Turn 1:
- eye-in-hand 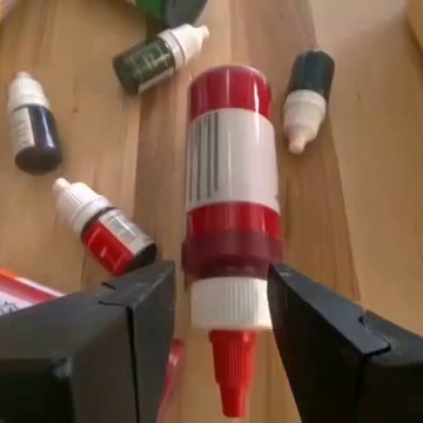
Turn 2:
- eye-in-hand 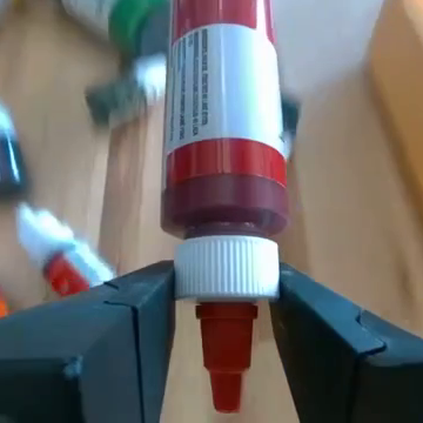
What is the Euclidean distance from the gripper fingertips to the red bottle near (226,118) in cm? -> 4.4
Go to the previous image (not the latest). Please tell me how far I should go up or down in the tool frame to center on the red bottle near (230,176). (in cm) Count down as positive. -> -2.3
